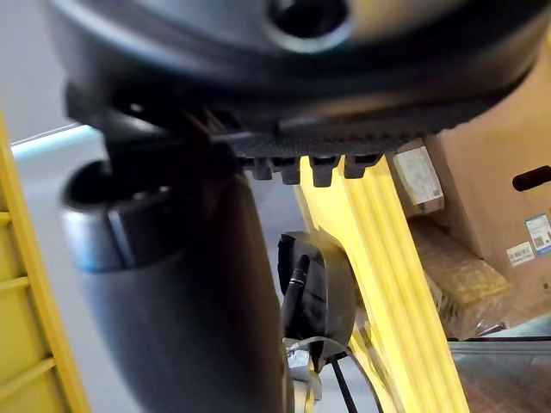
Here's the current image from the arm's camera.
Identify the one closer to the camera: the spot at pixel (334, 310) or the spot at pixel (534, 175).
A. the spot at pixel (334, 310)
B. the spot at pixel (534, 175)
A.
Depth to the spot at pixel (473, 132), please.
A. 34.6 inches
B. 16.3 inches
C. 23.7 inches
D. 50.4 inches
B.
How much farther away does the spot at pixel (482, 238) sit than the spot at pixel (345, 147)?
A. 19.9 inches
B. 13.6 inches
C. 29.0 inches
B.
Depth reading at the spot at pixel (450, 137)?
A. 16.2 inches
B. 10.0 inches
A.
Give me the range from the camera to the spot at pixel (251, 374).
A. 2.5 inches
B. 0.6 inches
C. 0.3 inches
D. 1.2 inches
A.
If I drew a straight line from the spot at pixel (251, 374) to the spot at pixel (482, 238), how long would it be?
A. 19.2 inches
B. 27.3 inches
A.
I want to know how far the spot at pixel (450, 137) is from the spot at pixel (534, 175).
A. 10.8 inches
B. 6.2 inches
B.
